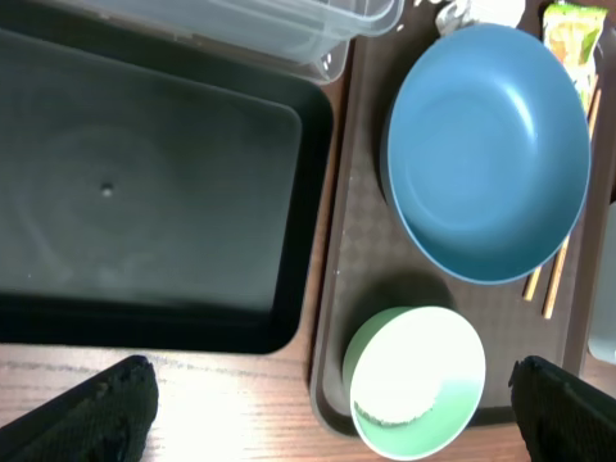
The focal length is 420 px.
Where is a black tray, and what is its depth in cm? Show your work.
Position in the image: (122, 159)
Endpoints: (114, 345), (127, 31)
Apparent size = √((127 - 114)² + (345 - 31)²) = 314 px
Actual size ≈ 19.3 cm
Distance from the camera = focal length · actual size / apparent size = 420 · 19.3 / 314 = 25.8 cm
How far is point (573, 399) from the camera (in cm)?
7.1
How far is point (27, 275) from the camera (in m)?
0.258
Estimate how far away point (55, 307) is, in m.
0.265
